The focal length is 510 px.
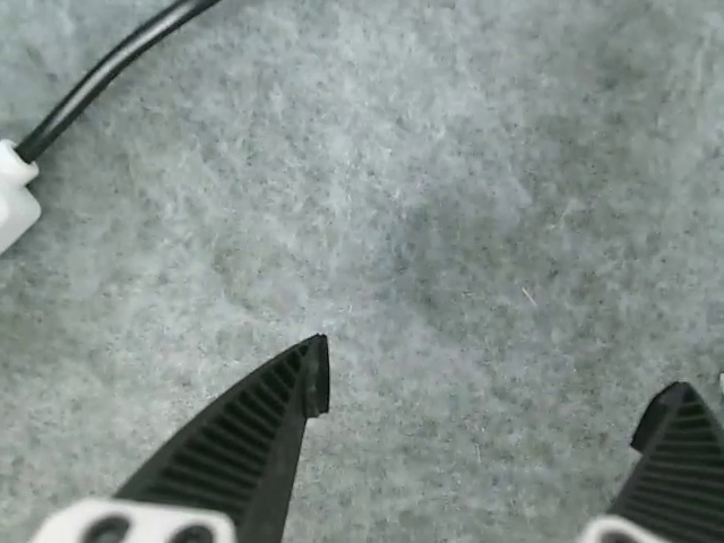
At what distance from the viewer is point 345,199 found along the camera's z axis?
15.5cm

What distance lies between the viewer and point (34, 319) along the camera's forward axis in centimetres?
15.4

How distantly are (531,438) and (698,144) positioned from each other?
0.356 ft

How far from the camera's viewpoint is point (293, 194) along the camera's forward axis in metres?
0.15

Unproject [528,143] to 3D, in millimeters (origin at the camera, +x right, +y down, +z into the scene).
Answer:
(48, -40, 157)

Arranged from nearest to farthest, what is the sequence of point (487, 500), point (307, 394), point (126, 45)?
point (307, 394)
point (126, 45)
point (487, 500)

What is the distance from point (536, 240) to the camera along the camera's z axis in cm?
16.2

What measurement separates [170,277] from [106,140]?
0.141ft

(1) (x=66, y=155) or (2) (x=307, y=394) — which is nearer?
(2) (x=307, y=394)

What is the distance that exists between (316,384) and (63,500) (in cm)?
11.1

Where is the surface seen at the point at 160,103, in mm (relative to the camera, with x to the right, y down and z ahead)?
(-61, -49, 147)

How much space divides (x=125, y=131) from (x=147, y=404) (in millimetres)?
83

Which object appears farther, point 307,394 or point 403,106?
point 403,106

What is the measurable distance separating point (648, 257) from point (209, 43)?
0.491 ft

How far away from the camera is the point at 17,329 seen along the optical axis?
0.15m

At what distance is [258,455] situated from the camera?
9.1cm

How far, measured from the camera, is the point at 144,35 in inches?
5.67

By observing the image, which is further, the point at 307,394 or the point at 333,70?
the point at 333,70

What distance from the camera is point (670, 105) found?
0.519ft

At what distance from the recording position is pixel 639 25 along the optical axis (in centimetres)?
15.4

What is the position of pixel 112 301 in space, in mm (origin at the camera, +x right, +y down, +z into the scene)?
(-79, 9, 155)

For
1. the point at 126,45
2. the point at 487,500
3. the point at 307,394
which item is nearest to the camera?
the point at 307,394

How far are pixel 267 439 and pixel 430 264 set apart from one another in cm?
8.3
